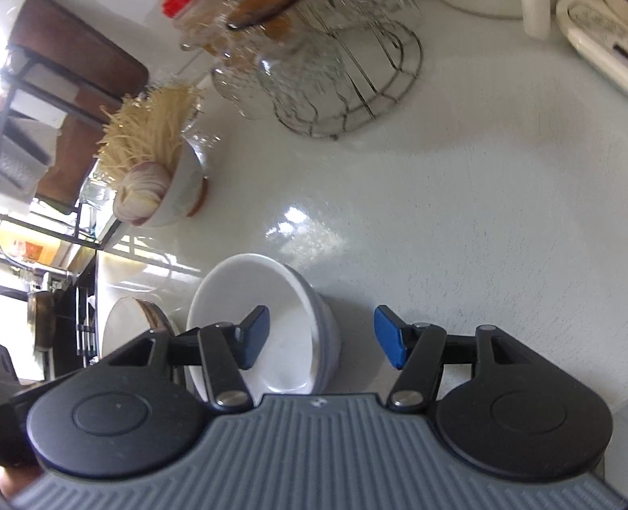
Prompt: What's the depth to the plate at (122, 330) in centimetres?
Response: 31.5

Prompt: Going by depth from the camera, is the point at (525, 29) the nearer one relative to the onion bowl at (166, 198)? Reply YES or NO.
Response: YES

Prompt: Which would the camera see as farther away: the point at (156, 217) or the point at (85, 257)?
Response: point at (85, 257)

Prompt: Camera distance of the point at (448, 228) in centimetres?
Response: 18.7

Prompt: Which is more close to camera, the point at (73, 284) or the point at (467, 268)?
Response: point at (467, 268)

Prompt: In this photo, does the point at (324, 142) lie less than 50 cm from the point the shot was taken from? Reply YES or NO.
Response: YES

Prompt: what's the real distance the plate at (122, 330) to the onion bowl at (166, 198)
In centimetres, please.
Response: 18.9

